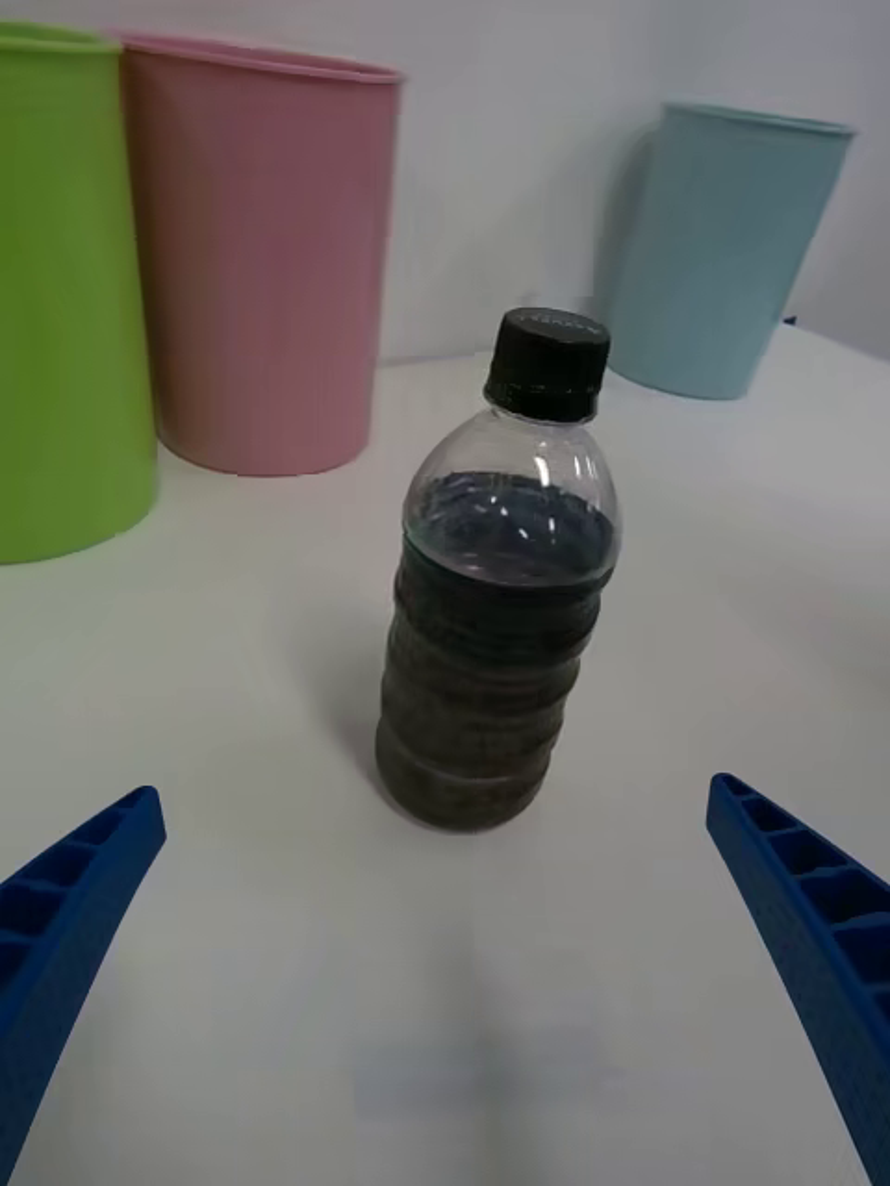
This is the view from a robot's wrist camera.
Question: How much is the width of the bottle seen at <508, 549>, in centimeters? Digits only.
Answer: 6.2

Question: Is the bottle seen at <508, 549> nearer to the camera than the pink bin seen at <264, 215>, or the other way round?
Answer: bottle

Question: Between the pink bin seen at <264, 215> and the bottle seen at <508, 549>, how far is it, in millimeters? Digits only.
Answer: 274

